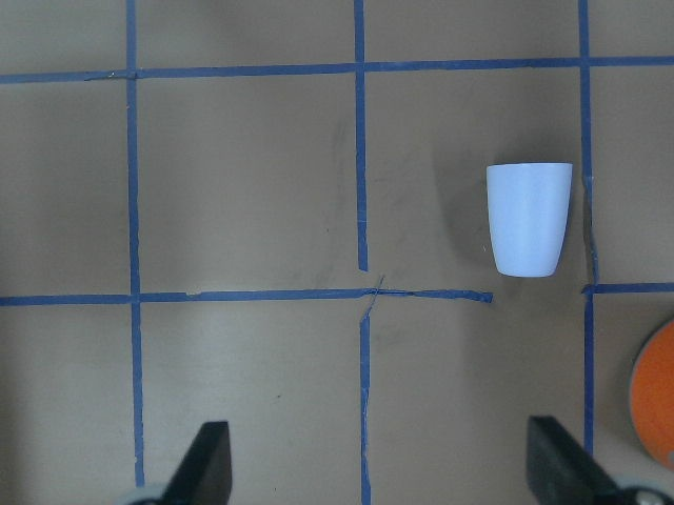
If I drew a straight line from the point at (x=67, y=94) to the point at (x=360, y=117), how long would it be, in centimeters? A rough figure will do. 31 cm
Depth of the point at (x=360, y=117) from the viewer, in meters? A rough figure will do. 0.52 m
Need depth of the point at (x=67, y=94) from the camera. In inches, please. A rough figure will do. 20 in
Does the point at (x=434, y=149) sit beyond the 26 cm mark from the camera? yes
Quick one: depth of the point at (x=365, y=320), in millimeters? 521 mm
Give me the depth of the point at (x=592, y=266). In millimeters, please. 517 mm
